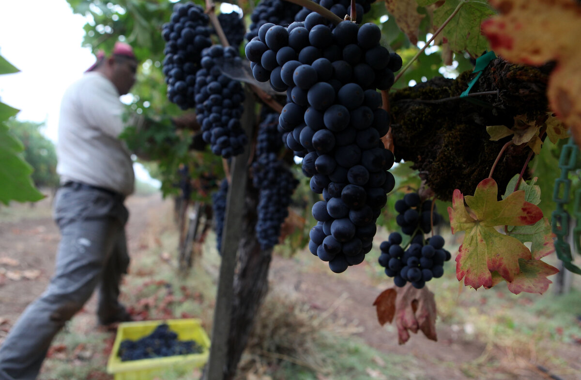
Operator: 20 centimetres wide hole, the red and green leaf at [496, 245] pass or not
Robot: Yes
Operator: Which has the lower depth value, the wooden vine post at [229, 251] or the green plastic tie on vine at [479, 70]? Tell me briefly.
Robot: The green plastic tie on vine is in front.
Operator: Do you know how wide the green plastic tie on vine at [479, 70] is, in centimeters? Tell me briefly.
Robot: 1.0 centimetres or so.
Operator: how far the red and green leaf at [496, 245] from the green plastic tie on vine at [479, 70]
I need it in centimeters. Tell me briefly.
Robot: The distance is about 19.5 centimetres.
